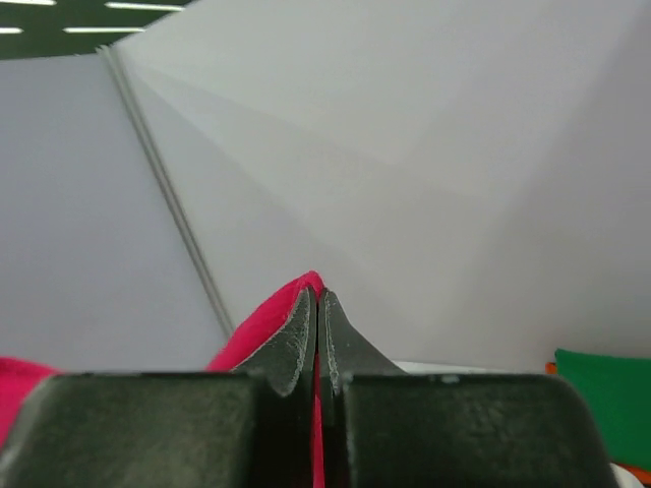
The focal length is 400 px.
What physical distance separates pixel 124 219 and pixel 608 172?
103.2 cm

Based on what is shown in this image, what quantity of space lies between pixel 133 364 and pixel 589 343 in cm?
104.4

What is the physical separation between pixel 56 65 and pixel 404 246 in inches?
34.28

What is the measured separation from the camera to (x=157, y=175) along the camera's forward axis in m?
1.077

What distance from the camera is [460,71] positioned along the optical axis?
0.655m

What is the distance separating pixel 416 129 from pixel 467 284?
0.342 m

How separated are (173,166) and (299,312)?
3.409ft

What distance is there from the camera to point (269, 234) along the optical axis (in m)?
1.021

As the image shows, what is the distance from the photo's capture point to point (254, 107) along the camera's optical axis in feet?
2.816

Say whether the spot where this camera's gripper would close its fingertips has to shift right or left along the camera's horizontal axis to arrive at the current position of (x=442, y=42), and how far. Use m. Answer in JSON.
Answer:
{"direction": "right", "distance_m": 0.197}

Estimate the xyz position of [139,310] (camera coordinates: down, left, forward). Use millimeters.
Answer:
(170, 477, 1028)

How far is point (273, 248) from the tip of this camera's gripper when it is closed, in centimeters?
90.1

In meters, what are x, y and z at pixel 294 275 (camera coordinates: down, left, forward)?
(0.079, 0.077, 1.052)

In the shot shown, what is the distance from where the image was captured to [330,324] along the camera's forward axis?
0.353 ft

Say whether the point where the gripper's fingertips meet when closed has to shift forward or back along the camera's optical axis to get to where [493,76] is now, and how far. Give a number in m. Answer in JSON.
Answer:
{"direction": "forward", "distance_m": 0.488}

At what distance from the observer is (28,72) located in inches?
32.78

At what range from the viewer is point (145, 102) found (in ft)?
3.245

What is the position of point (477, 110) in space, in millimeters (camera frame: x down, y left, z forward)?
(-229, -261, 671)

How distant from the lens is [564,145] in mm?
640

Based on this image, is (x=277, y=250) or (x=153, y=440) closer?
(x=153, y=440)

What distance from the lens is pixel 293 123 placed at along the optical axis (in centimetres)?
83.6

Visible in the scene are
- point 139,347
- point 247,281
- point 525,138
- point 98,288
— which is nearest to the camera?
point 525,138

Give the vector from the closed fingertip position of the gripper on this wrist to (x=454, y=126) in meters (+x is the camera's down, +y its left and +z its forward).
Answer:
(-0.230, -0.233, 0.552)

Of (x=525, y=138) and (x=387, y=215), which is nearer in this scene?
(x=525, y=138)

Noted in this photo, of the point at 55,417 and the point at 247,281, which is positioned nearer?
the point at 55,417

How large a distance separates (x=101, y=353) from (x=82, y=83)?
636mm

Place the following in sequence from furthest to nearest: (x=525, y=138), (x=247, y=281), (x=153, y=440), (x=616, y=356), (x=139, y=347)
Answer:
(x=247, y=281) > (x=139, y=347) > (x=616, y=356) > (x=525, y=138) > (x=153, y=440)
